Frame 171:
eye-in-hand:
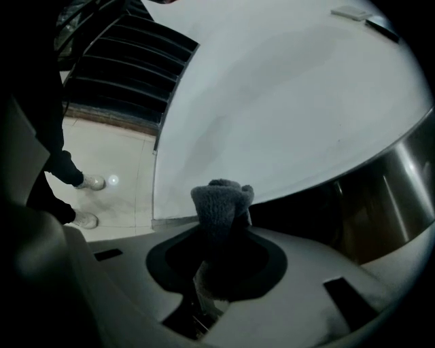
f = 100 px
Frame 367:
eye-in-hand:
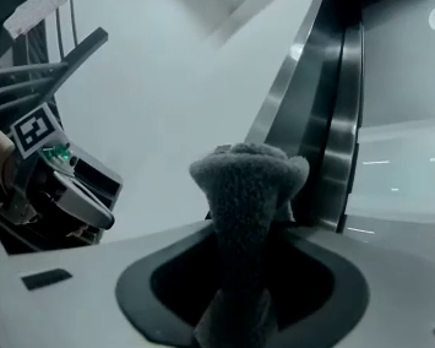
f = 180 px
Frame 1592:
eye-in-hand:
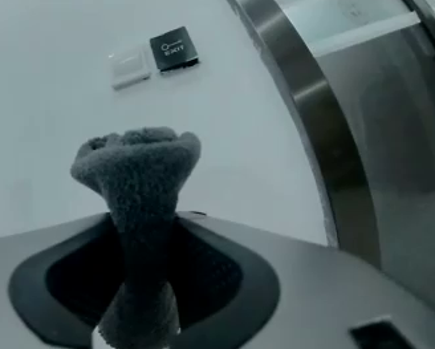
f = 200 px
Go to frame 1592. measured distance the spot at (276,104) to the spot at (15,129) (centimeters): 62
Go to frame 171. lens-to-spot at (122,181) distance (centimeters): 69
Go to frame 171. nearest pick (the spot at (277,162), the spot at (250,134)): spot at (277,162)
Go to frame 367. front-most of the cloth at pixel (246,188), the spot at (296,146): cloth at pixel (246,188)
